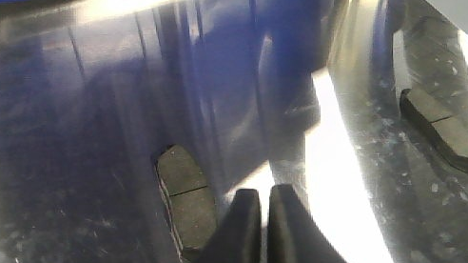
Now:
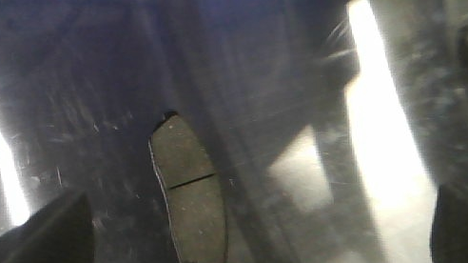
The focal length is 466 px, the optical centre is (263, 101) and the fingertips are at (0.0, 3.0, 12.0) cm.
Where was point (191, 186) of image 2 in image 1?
[189, 194]
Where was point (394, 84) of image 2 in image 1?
[346, 129]
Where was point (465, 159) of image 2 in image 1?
[409, 183]
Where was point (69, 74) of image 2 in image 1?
[92, 119]
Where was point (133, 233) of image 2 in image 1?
[140, 230]
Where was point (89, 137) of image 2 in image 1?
[106, 162]
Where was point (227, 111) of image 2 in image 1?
[216, 145]
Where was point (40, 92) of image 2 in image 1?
[68, 132]
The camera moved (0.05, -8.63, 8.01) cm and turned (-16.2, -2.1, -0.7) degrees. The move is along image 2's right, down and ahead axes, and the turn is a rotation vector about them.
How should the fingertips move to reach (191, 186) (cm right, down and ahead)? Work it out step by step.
Match in image 1: (189, 194)
Lens distortion: small
Without the rotation = (189, 194) rotated by (16.2, 2.1, 0.7) degrees = (207, 60)
Parallax in y = 60 − 186 = -126 px
Pixels from centre = 60 − 101 = -41 px
Depth = (focal length × move down − pixels from centre × move ahead) ÷ parallax = (466 × (-8.63) − (-41) × 8.01) ÷ (-126) = (-4021.58 − (-328.41)) ÷ (-126) = -3693.17 ÷ (-126) = 29.3 cm
Right of the camera = (x − centre x) × depth ÷ focal length = (191 − 263) × 29.3 ÷ 466 = -4.5 cm
Down from the camera = (y − centre y) × depth ÷ focal length = (186 − 101) × 29.3 ÷ 466 = 5.3 cm
From the fingertips = (right, down, depth) − fingertips = (-4.5, 5.3, 29.3) − (0.0, 3.0, 12.0) = (-4.5, 2.3, 17.3) cm
Between the fingers? no
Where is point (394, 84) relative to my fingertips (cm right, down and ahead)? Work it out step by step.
Match in image 1: (346, 129)
Lens distortion: small
Without the rotation = (346, 129) rotated by (16.2, 2.1, 0.7) degrees = (366, -4)
Parallax in y = -4 − 84 = -88 px
Pixels from centre = -4 − 101 = -105 px
Depth = (focal length × move down − pixels from centre × move ahead) ÷ parallax = (466 × (-8.63) − (-105) × 8.01) ÷ (-88) = (-4021.58 − (-841.05)) ÷ (-88) = -3180.53 ÷ (-88) = 36.1 cm
Right of the camera = (x − centre x) × depth ÷ focal length = (394 − 263) × 36.1 ÷ 466 = 10.1 cm
Down from the camera = (y − centre y) × depth ÷ focal length = (84 − 101) × 36.1 ÷ 466 = -1.3 cm
From the fingertips = (right, down, depth) − fingertips = (10.1, -1.3, 36.1) − (0.0, 3.0, 12.0) = (10.1, -4.3, 24.1) cm
Between the fingers? no
